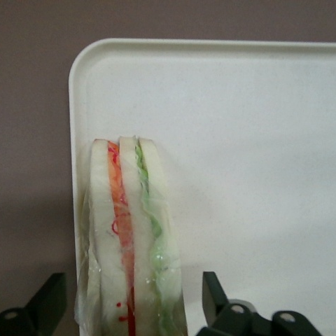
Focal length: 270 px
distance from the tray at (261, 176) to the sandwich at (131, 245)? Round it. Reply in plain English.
About 5 inches, straight-line.

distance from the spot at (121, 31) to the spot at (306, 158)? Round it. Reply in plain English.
About 8 inches, straight-line.

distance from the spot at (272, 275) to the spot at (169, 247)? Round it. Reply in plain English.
About 5 inches, straight-line.

